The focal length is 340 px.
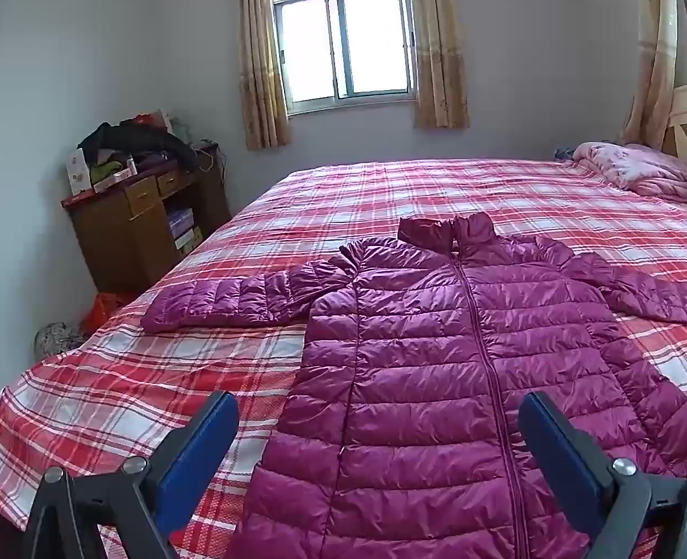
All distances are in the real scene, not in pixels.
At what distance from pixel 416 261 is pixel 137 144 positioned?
2002mm

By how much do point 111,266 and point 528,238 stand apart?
6.890ft

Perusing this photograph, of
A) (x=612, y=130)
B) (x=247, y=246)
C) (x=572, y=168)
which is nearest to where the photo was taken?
(x=247, y=246)

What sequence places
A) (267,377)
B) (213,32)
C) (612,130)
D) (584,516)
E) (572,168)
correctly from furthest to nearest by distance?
(213,32)
(612,130)
(572,168)
(267,377)
(584,516)

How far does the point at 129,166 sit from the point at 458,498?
207.0 cm

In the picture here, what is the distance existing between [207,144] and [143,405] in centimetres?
246.1

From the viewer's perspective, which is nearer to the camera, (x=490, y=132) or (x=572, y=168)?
(x=572, y=168)

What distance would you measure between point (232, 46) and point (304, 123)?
0.915 meters

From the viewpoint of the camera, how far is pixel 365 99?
7.213 feet

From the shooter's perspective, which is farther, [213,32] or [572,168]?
[213,32]

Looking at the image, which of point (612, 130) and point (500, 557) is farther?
point (612, 130)

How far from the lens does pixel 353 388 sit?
0.342 m

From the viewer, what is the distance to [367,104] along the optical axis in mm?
2200

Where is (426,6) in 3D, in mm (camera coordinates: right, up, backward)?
(499, 1862, -1678)

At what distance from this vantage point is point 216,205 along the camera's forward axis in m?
2.449

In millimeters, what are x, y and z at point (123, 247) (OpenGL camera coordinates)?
(-1254, 193, -1611)

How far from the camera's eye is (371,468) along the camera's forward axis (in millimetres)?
262

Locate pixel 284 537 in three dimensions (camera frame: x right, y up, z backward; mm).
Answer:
(-55, -210, -215)

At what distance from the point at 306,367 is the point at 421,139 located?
224.3 cm

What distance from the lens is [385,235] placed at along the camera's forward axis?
2.390ft

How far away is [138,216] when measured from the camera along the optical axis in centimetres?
159.4

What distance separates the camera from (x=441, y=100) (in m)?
1.974

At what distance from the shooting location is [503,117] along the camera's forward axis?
6.621ft
